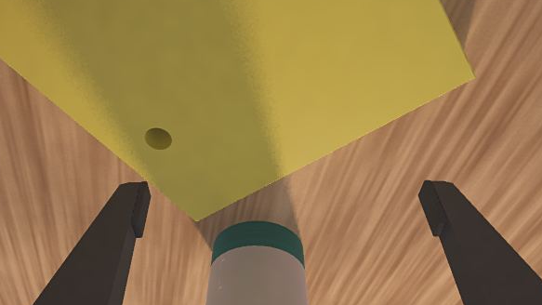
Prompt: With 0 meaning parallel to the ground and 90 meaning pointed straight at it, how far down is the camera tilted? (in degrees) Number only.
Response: 51

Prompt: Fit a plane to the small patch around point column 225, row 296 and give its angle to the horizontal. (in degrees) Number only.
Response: 90

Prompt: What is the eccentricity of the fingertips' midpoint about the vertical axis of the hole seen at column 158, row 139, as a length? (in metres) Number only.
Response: 0.046

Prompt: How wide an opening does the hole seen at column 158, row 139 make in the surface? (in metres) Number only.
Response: 0.010

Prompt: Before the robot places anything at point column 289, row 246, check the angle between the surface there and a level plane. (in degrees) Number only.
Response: 90

